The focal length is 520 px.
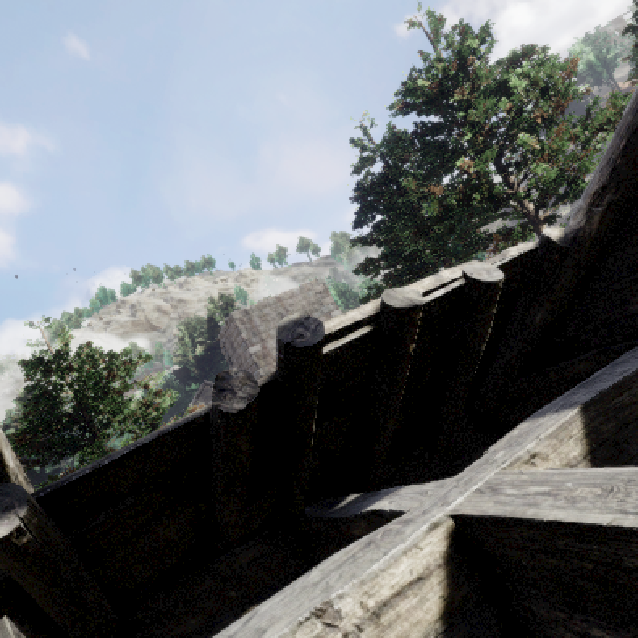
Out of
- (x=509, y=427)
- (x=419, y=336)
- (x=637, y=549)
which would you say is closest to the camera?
(x=637, y=549)

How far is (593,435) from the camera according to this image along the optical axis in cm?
306

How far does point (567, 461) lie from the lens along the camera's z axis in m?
2.92

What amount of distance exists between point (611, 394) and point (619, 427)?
0.19 metres

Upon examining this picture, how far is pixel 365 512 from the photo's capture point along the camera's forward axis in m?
3.32

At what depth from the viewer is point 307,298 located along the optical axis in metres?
29.2

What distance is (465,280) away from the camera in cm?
402

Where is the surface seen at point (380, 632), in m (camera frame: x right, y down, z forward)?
(0.26, 1.35, 2.23)

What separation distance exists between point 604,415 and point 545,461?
1.86ft

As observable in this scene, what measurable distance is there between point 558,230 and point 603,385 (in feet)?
5.33

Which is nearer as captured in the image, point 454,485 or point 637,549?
point 637,549

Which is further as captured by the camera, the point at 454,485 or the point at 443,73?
the point at 443,73

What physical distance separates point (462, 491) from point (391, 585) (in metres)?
0.60

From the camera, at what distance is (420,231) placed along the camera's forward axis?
1137cm

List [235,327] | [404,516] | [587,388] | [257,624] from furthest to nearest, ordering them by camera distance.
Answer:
1. [235,327]
2. [587,388]
3. [404,516]
4. [257,624]

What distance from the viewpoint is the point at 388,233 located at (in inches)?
721

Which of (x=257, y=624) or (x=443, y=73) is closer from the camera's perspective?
(x=257, y=624)

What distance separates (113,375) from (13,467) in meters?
12.7

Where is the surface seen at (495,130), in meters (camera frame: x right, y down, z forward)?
(3.47, -3.76, 10.51)

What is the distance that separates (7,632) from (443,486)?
1146cm

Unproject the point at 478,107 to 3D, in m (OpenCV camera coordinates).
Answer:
(2.93, -3.91, 9.75)

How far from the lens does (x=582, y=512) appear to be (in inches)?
74.1

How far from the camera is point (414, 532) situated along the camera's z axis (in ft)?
7.97
